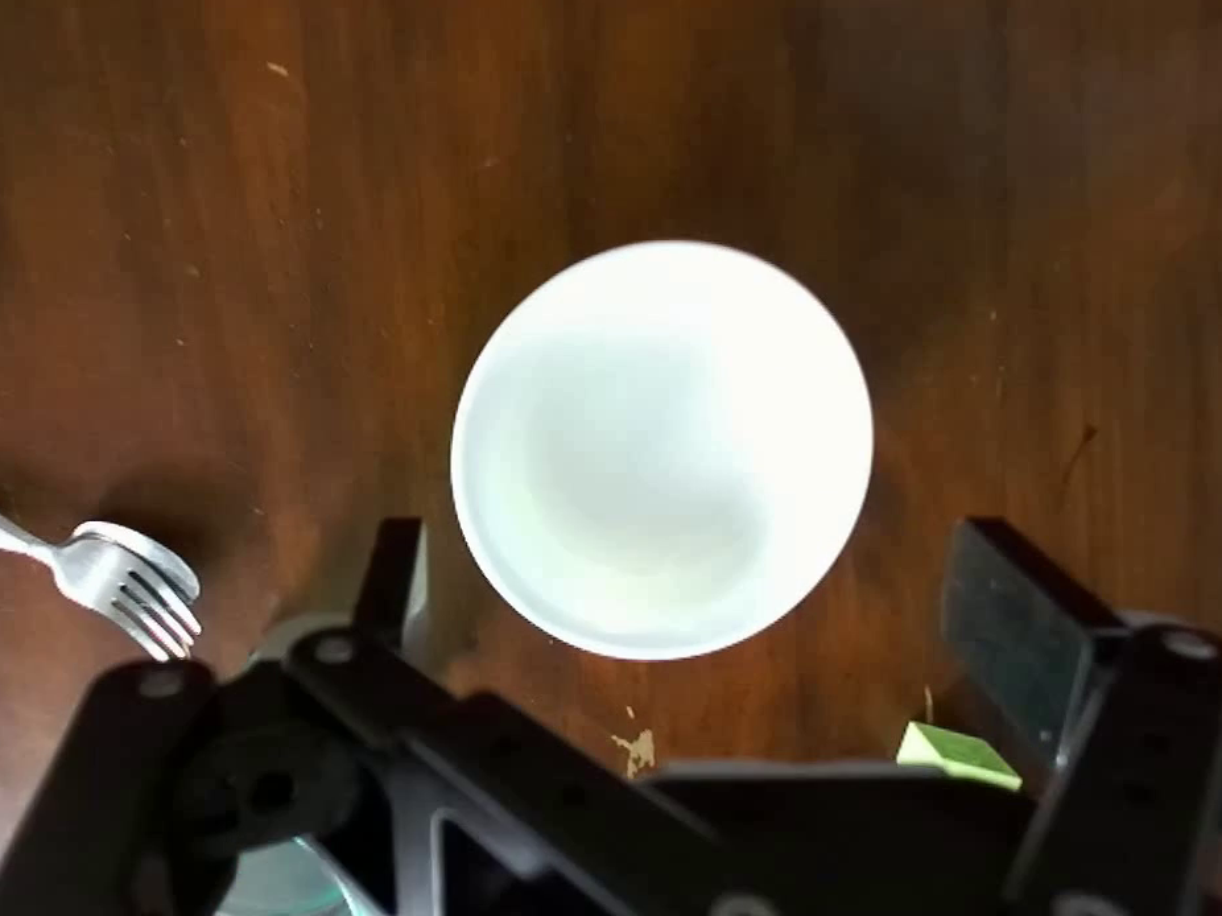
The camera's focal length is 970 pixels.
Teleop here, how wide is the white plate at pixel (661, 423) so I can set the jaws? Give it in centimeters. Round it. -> 13 cm
